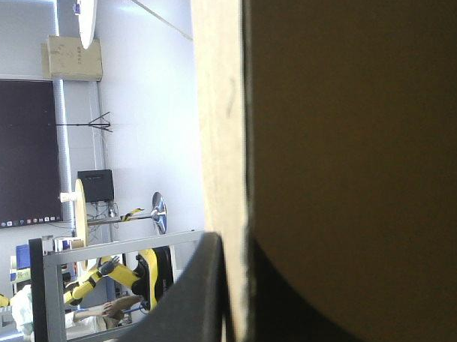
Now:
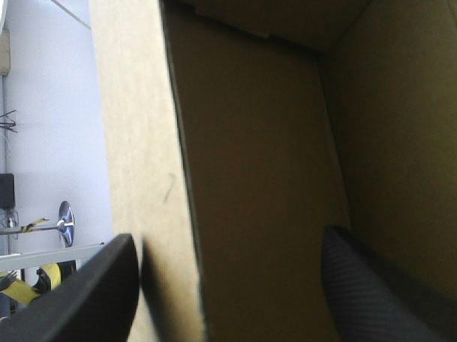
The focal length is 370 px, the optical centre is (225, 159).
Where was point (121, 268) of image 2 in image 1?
on the gripper
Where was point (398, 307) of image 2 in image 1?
on the gripper
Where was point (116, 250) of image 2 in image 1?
on the gripper
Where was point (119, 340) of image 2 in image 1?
on the gripper
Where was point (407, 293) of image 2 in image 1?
on the gripper
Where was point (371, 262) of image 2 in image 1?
on the gripper
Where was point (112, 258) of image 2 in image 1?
on the gripper
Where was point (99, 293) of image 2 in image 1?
on the gripper
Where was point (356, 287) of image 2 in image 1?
on the gripper
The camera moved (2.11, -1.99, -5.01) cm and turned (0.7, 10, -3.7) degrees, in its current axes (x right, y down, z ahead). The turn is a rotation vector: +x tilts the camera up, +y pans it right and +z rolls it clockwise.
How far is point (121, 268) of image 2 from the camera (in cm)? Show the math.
Match in image 1: it moves with the camera, so can't triangulate
Estimated depth ≈ 10.1 cm
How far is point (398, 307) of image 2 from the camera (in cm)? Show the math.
Match in image 1: it moves with the camera, so can't triangulate
Estimated depth ≈ 7.3 cm
